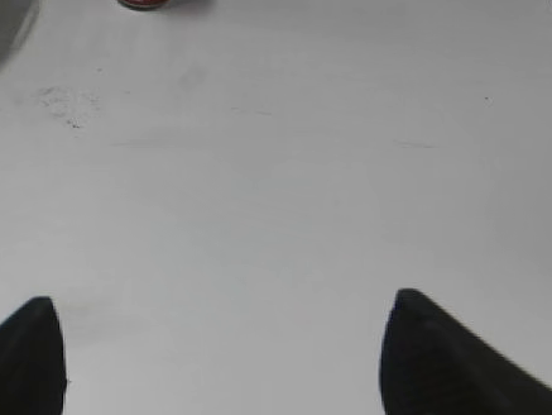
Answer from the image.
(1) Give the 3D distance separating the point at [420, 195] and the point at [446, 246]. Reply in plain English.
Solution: The straight-line distance between the point at [420, 195] and the point at [446, 246] is 0.043m.
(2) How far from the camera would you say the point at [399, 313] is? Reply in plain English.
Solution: From the viewpoint of this photo, the point at [399, 313] is 0.112m away.
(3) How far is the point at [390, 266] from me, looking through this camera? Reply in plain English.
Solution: The range from the camera to the point at [390, 266] is 0.390m.
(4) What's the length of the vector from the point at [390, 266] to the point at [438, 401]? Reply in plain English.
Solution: In the real scene, the point at [390, 266] and the point at [438, 401] are separated by 0.296m, point to point.
